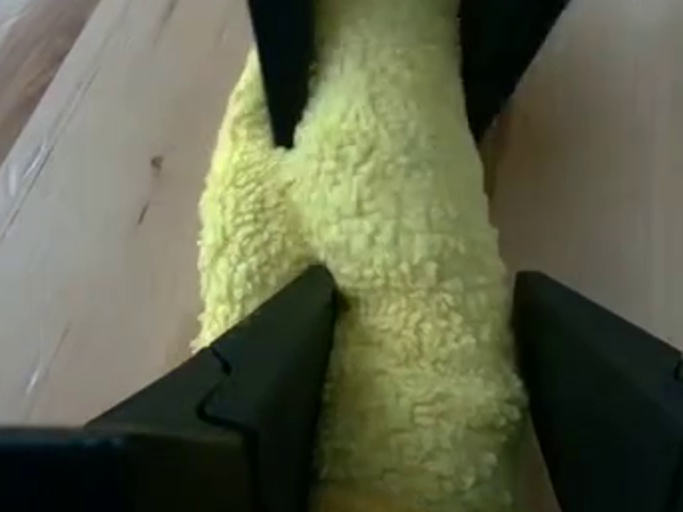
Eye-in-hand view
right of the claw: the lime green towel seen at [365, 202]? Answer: No
